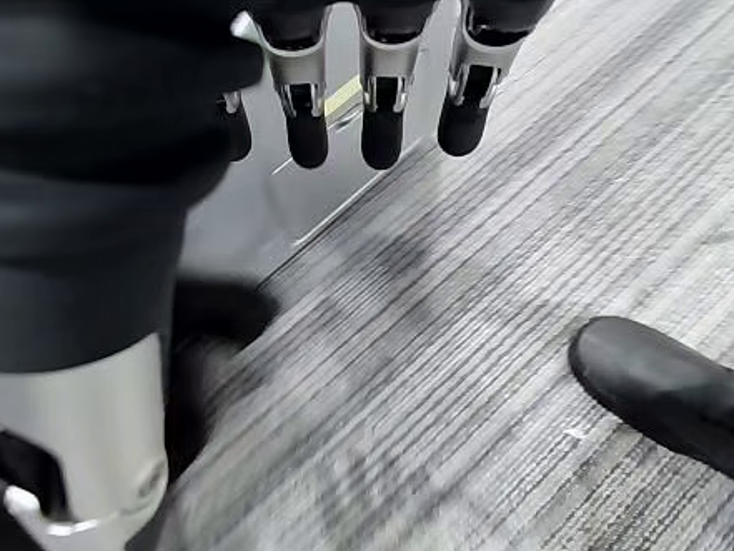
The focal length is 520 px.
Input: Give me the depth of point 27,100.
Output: ~1.8 inches
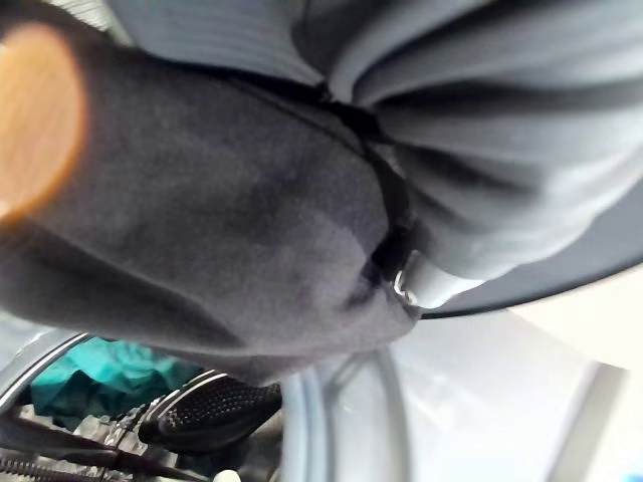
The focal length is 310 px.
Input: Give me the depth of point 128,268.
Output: ~3.3 inches
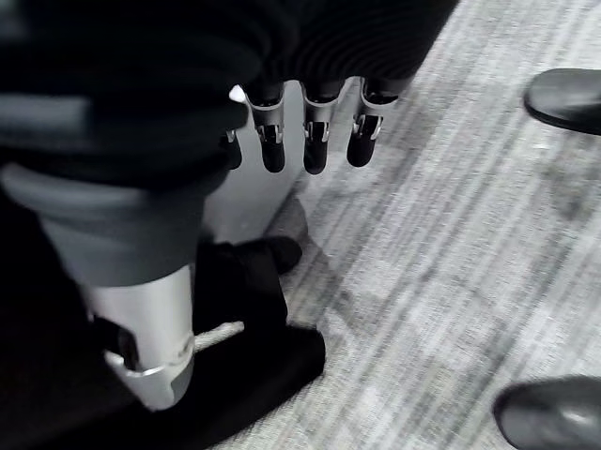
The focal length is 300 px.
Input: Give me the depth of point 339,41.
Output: ~2.6 inches
